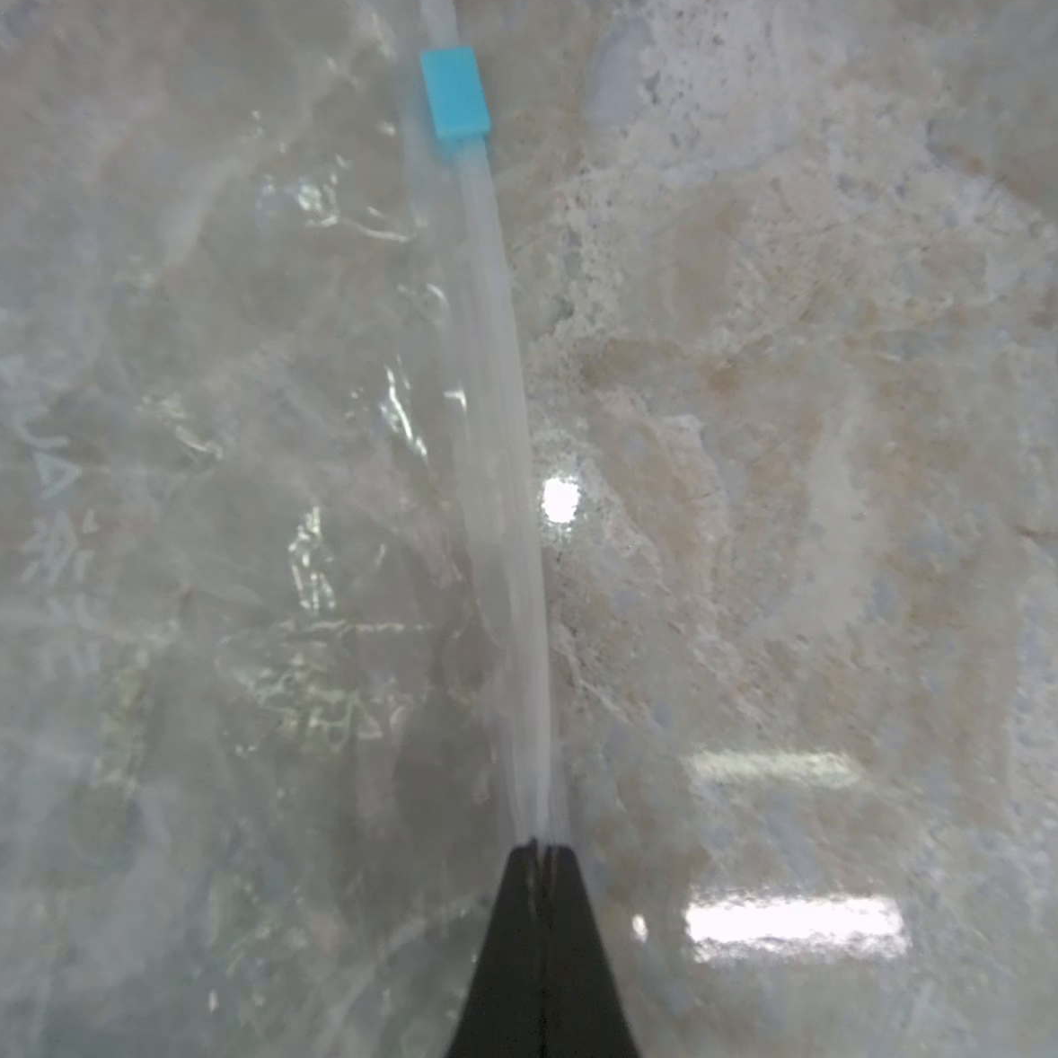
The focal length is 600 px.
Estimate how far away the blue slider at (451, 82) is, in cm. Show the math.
Actual size: about 1.6 cm
Edge pixels: (443, 49), (466, 141)
Apparent size = sqrt((466 - 443)^2 + (141 - 49)^2) = 95 px
Distance from the camera = focal length * actual size / apparent size = 600 * 1.6 / 95 = 10.1 cm
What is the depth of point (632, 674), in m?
0.104
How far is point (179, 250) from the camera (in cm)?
10.5
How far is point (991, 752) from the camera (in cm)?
10.4
